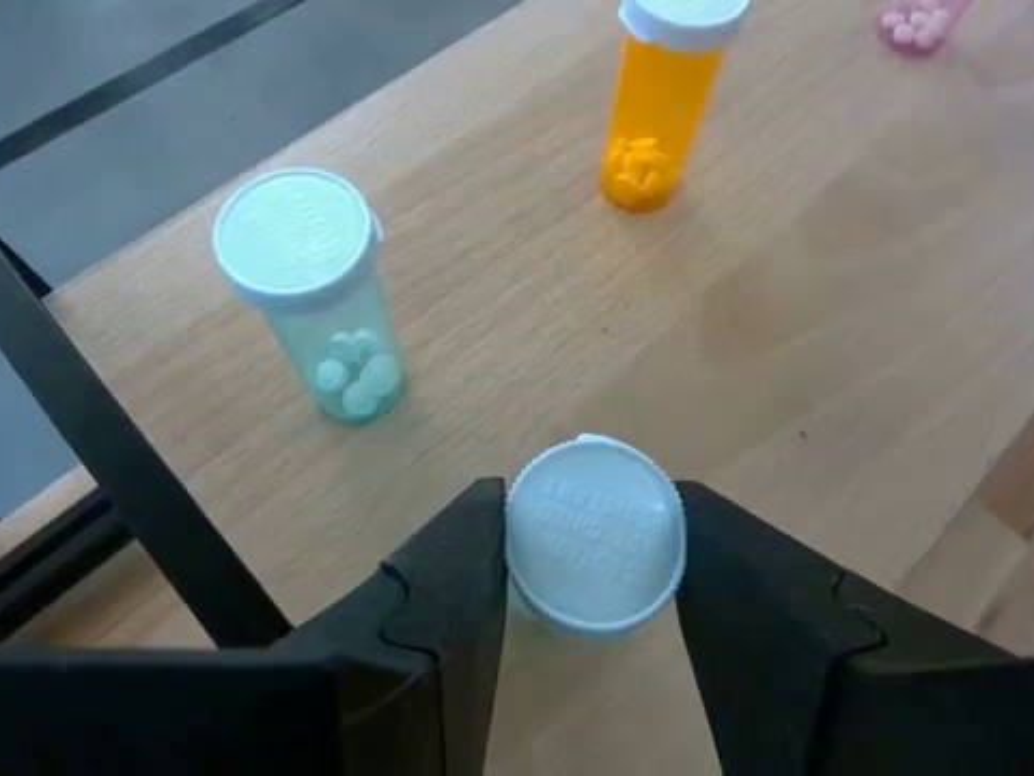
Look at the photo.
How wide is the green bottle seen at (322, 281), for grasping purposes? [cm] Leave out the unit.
2.3

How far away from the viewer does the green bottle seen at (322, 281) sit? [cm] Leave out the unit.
11.2

